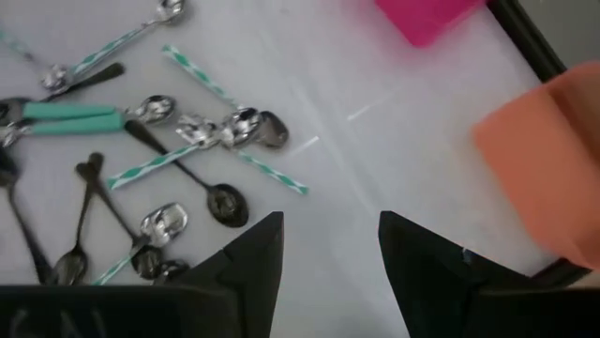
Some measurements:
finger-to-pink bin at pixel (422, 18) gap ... 31.8 cm
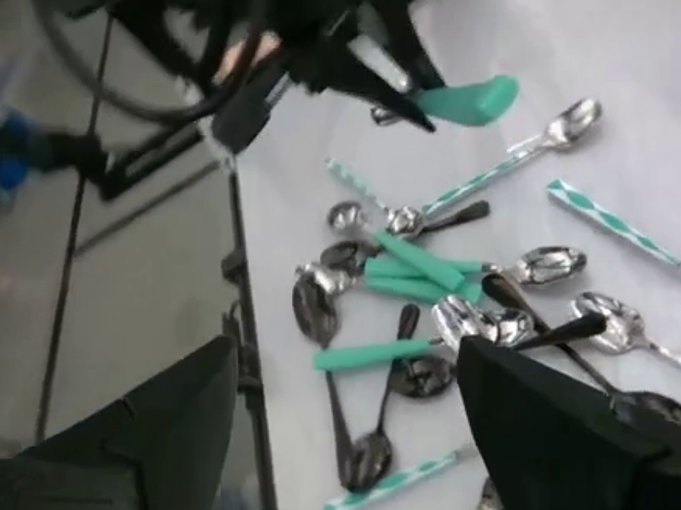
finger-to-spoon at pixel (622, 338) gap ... 33.2 cm
